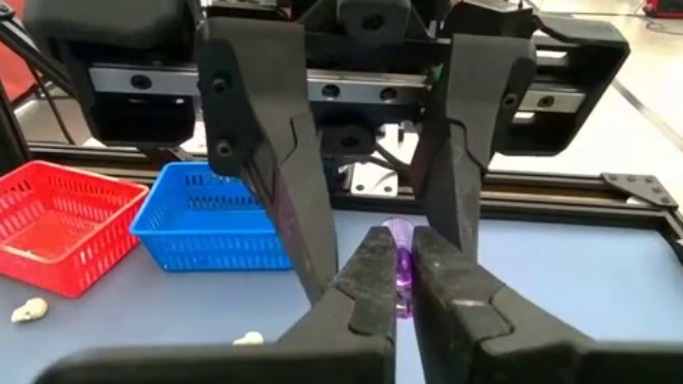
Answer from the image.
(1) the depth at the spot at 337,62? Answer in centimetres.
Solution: 16.2
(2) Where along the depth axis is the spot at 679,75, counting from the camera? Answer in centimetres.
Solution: 316.4
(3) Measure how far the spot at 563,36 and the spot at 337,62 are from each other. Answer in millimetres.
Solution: 76
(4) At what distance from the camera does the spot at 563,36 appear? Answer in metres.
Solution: 0.152
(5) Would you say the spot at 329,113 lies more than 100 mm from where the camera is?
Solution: Yes.
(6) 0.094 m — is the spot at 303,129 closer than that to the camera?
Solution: No.
